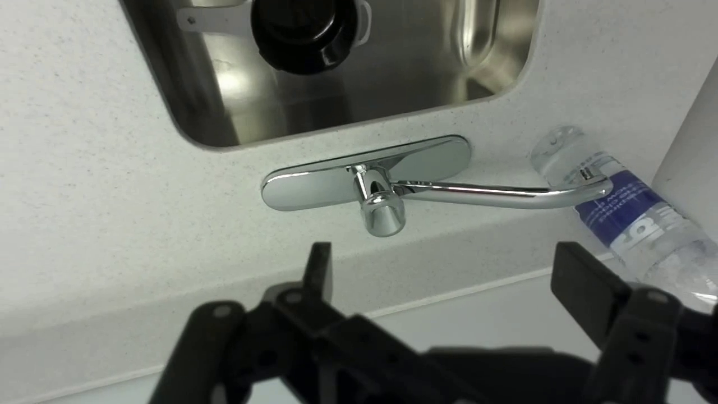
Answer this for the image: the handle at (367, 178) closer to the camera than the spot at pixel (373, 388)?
No.
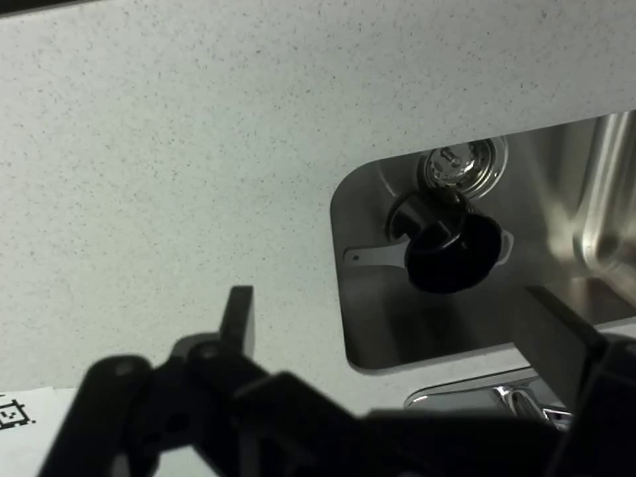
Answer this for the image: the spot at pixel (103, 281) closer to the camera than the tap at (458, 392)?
Yes.
